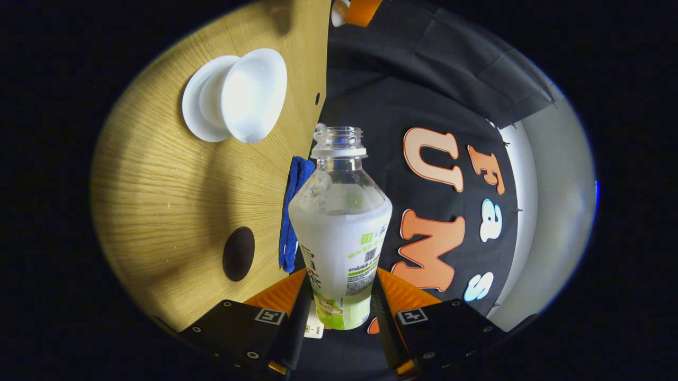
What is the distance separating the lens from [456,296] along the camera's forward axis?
0.41m

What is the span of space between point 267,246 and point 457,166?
2.130 feet

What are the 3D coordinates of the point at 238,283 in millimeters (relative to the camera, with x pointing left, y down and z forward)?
(131, 129, 159)

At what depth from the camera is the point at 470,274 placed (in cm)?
43.4

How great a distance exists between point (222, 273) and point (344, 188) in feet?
0.56

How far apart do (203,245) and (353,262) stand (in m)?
0.13

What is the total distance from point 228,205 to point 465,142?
2.703 feet

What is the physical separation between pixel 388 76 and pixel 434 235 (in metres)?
0.80

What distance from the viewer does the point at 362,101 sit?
551mm

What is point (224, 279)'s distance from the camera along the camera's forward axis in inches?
5.13

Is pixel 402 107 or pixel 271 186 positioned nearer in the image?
pixel 271 186

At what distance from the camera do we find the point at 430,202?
46.3 cm

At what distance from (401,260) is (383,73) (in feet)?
2.92

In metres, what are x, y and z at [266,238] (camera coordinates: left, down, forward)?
(0.124, 0.085, 0.259)

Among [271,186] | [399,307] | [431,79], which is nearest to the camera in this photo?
[399,307]

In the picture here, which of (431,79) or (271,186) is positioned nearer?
(271,186)

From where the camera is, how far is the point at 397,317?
5.9 centimetres

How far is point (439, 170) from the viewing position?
0.49 meters

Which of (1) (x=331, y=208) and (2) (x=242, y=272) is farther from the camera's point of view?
(2) (x=242, y=272)

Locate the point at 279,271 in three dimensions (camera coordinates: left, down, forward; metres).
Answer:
(0.141, 0.201, 0.338)

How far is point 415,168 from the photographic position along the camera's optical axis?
0.48 m

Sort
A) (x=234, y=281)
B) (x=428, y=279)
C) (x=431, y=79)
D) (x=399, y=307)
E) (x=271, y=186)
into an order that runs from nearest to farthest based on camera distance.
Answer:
(x=399, y=307), (x=234, y=281), (x=271, y=186), (x=428, y=279), (x=431, y=79)

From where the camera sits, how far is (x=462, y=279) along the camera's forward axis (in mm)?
425
